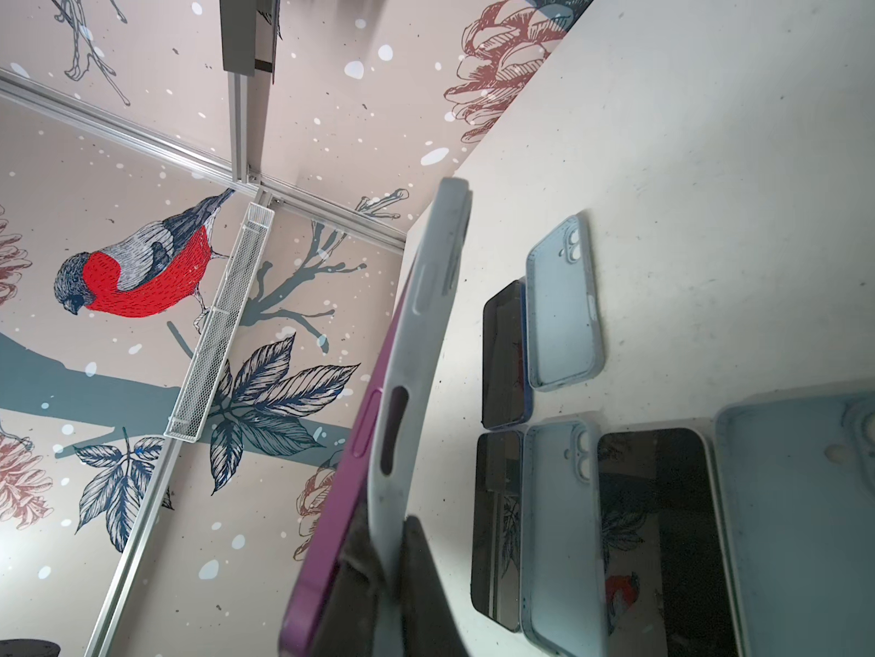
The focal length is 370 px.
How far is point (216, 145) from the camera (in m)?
0.81
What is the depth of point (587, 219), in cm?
34.7
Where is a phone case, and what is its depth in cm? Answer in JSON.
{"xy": [563, 343], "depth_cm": 33.0}
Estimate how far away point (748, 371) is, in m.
0.20
